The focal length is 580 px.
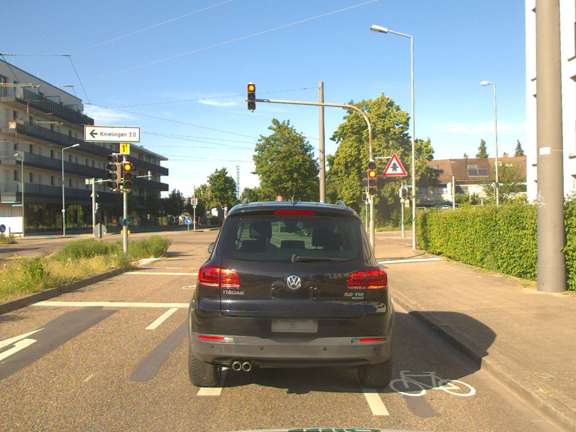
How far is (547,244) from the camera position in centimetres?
1068

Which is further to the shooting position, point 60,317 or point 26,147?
point 26,147

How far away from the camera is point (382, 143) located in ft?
162

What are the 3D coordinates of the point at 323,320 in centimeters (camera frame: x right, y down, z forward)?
(29, 79, 464)

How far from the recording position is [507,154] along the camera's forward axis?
75.8 m

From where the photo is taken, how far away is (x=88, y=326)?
806 cm

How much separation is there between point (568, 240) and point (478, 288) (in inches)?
73.4

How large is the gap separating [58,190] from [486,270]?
208 ft

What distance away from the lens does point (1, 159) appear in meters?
56.8

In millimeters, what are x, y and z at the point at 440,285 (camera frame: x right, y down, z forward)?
(3187, 1385, 12094)

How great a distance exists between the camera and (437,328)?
8020 mm

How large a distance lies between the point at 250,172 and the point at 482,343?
6395 centimetres

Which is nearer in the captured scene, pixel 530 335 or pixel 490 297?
pixel 530 335

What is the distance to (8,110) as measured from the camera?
5852cm

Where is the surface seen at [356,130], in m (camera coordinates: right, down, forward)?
(5.99, -7.10, 50.65)

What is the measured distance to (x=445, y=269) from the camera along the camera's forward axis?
15.5 meters

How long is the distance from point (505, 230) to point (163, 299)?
8161 millimetres

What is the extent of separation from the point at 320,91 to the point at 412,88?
95.1 feet

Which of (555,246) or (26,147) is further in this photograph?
(26,147)

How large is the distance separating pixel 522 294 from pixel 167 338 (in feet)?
21.3

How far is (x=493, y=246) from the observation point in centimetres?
1466

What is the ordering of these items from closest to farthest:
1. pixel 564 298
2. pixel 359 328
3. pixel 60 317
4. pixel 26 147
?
1. pixel 359 328
2. pixel 60 317
3. pixel 564 298
4. pixel 26 147

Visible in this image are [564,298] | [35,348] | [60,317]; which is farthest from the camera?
[564,298]
